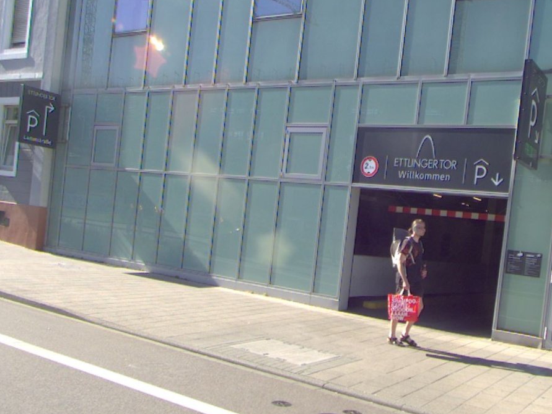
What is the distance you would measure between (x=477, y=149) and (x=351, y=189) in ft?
9.01

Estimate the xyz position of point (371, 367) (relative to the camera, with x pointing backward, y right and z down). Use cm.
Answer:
(-790, 127, 205)

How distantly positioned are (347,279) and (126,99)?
26.8 ft

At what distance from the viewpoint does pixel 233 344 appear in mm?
8624

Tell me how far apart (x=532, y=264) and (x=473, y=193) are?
1652 mm

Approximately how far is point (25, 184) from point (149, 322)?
37.0 ft

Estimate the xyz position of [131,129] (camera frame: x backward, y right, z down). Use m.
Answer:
(-16.89, -3.76, -1.92)

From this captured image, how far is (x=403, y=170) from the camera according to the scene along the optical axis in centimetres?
1182

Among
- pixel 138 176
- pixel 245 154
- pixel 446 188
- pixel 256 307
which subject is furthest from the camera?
pixel 138 176

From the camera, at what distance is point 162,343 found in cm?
850

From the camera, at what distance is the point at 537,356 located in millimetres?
9348

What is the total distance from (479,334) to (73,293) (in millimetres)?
7639

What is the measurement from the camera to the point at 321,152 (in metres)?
13.0

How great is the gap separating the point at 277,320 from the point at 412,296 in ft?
8.66

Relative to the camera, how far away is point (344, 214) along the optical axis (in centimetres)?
1260

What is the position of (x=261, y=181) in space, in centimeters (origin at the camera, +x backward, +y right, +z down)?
(-1404, -30, -53)

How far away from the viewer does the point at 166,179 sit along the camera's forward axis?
15904mm

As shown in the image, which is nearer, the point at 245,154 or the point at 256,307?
the point at 256,307

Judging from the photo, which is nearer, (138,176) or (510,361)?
(510,361)

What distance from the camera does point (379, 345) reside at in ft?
30.4

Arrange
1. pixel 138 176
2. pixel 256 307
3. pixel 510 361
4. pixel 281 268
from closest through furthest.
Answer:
pixel 510 361
pixel 256 307
pixel 281 268
pixel 138 176

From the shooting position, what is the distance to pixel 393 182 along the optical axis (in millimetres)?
11933
